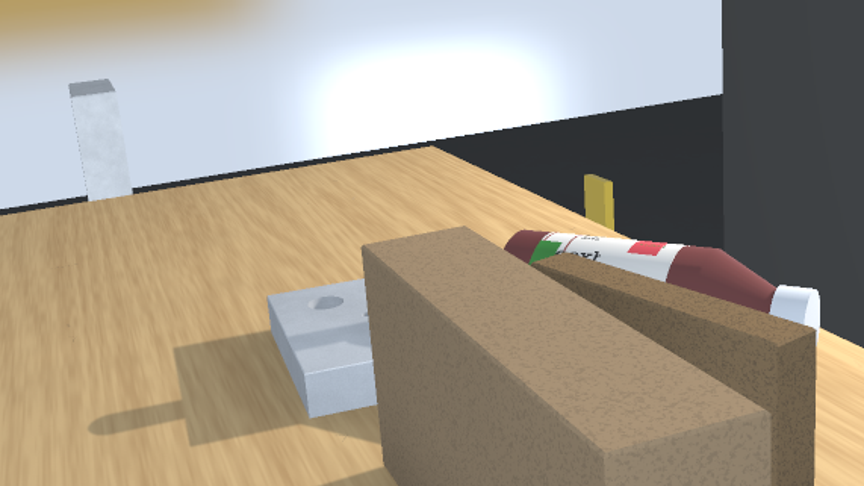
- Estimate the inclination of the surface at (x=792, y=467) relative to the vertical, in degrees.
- Approx. 0°.
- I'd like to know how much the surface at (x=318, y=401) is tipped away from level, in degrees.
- Approx. 90°.
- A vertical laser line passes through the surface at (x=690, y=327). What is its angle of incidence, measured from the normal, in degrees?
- Approx. 89°.
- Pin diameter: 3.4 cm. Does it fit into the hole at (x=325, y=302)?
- No.
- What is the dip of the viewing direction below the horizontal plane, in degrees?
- Approx. 17°.
